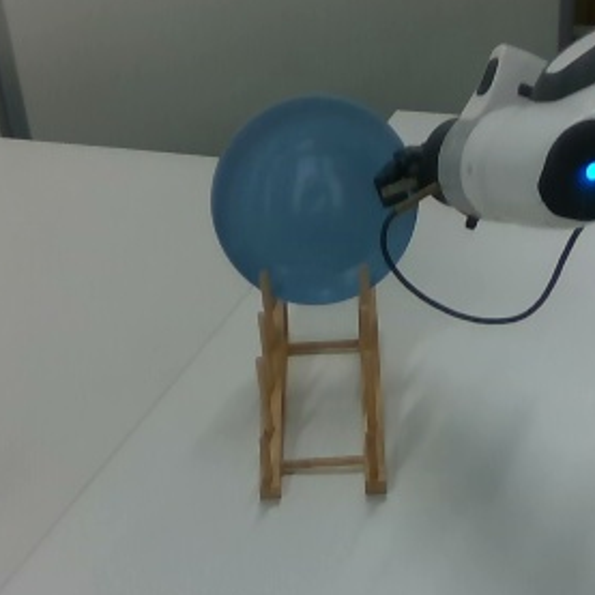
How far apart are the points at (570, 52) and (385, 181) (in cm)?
22.0
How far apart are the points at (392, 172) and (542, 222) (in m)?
0.235
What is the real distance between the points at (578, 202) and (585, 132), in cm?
4.8
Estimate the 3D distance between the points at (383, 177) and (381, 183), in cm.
0.6
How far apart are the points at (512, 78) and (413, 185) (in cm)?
14.1
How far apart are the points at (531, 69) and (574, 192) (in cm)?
17.6
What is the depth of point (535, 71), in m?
1.034
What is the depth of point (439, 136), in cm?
108.0
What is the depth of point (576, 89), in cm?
93.7
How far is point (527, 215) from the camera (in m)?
0.952
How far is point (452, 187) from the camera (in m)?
1.040
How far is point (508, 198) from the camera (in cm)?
95.5
